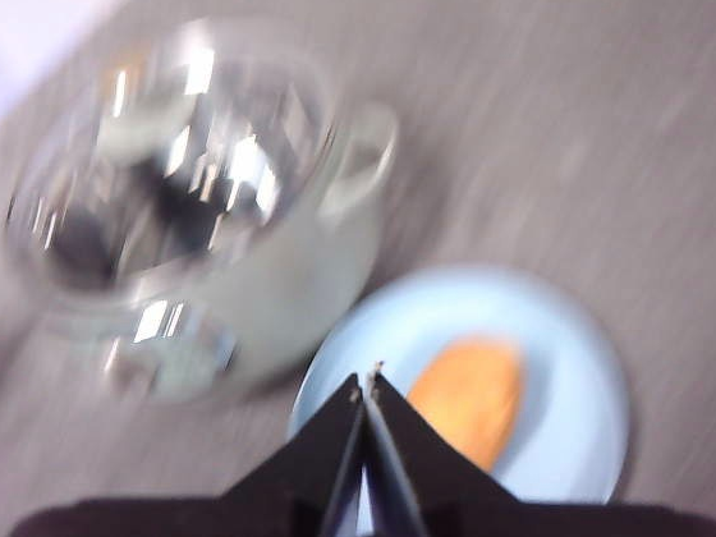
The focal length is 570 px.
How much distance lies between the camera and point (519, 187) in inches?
18.92

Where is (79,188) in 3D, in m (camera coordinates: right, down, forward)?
(-0.213, -0.061, 0.448)

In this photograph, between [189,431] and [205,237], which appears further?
[205,237]

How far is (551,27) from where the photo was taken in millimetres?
601

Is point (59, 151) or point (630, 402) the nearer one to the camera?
point (630, 402)

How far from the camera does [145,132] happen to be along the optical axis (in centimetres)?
46.5

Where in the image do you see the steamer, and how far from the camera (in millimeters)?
(202, 215), 498 millimeters

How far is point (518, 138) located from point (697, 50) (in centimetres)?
17.9

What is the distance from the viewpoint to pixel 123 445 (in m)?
0.430

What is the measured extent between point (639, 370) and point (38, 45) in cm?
95.6

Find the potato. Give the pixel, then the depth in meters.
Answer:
(472,394), 0.316 meters

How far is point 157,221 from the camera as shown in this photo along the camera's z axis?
1.607ft

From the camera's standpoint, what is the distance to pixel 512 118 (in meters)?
0.535

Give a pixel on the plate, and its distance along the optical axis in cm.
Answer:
(573, 394), 35.5 cm

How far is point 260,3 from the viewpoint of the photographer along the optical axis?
81.7cm

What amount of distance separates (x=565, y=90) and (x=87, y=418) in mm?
500

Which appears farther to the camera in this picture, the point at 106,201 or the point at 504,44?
the point at 504,44

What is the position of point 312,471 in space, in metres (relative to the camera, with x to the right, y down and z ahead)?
(-0.007, 0.030, 0.086)

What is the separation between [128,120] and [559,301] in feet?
1.160

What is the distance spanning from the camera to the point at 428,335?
41.1 cm
